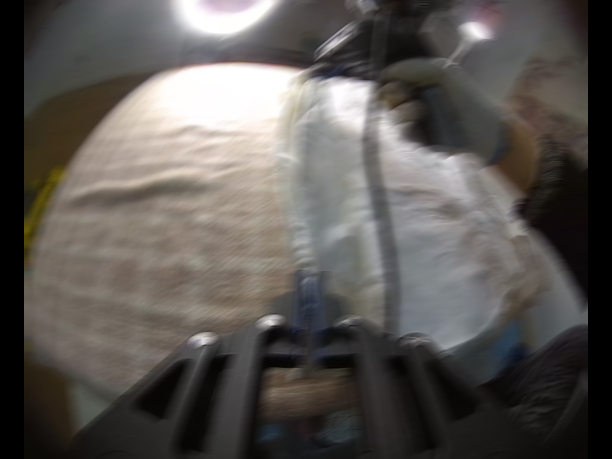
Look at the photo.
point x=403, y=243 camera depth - 21.5 cm
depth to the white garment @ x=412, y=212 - 24.6 cm
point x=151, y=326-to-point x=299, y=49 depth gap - 83.7 cm
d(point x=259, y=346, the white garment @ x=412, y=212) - 23.9 cm
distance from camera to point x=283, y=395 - 11.7 cm
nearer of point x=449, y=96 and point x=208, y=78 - Point x=449, y=96
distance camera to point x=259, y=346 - 6.7 cm
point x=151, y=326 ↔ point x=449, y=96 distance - 29.8 cm
